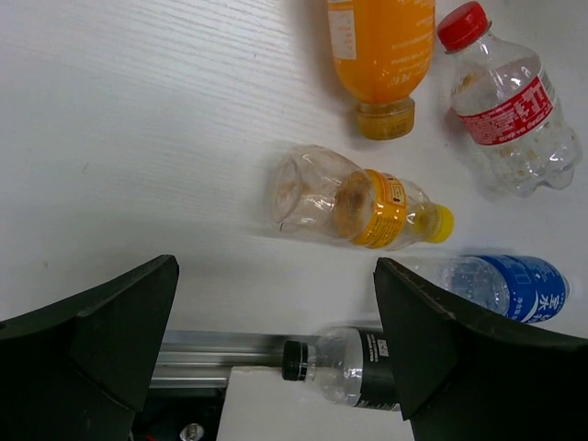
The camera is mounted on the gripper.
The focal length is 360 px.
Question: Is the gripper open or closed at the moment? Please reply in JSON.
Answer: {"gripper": "open"}

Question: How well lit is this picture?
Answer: The scene is lit well enough to see the bottles clearly, though the gripper's fingers look very dark.

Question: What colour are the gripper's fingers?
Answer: The gripper's fingers are black.

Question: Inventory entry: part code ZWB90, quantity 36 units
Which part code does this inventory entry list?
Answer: The entry lists part code ZWB90.

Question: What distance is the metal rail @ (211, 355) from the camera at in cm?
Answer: 30.3

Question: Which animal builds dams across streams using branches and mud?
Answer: The beaver

